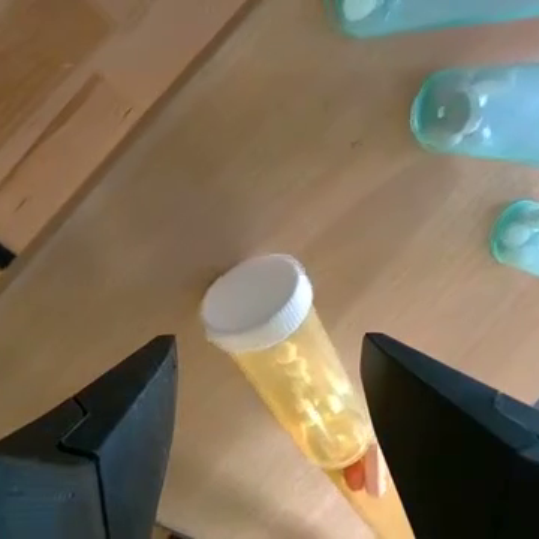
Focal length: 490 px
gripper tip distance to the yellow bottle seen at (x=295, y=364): 0.2 inches.
